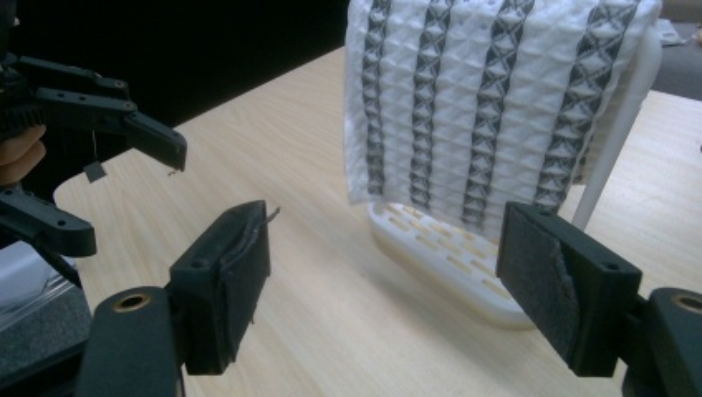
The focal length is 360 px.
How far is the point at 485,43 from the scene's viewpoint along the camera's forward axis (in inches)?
6.20

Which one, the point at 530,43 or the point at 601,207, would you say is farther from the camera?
the point at 601,207

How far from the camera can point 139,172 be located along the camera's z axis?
1.483 feet

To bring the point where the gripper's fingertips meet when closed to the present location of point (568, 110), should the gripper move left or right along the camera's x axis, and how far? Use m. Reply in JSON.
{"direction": "right", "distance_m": 0.080}

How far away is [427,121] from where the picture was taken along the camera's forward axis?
0.648 feet

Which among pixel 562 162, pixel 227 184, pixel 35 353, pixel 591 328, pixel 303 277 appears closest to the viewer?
pixel 591 328

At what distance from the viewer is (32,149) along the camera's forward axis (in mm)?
225

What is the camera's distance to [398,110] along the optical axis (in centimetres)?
20.5

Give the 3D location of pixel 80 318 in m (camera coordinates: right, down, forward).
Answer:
(-0.816, 0.364, 1.078)

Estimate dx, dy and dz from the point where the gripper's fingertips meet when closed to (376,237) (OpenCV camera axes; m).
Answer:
(0.014, 0.028, 0.207)

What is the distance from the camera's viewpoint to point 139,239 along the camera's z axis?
36.4 centimetres

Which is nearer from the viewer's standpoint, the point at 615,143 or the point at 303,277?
the point at 615,143

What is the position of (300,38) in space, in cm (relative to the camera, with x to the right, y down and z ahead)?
(-18.3, -58.4, 131.2)

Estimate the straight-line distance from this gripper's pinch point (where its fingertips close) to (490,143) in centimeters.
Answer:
9.9

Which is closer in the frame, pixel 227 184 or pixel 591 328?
pixel 591 328

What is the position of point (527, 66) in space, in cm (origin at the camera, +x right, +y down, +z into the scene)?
(7.4, -5.5, 14.9)

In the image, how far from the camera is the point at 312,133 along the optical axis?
0.46 meters

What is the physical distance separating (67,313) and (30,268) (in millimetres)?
239

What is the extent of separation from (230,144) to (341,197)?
19.2 cm

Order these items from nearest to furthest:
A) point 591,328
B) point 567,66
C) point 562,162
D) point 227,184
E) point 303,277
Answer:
point 591,328
point 567,66
point 562,162
point 303,277
point 227,184

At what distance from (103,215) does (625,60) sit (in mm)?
467

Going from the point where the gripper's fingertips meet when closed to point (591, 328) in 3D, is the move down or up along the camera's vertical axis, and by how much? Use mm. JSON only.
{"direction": "down", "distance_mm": 17}

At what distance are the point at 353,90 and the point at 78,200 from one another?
1.288 feet

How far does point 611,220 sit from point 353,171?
227mm

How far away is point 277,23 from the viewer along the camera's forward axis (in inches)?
48.09

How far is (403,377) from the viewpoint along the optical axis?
0.23 meters
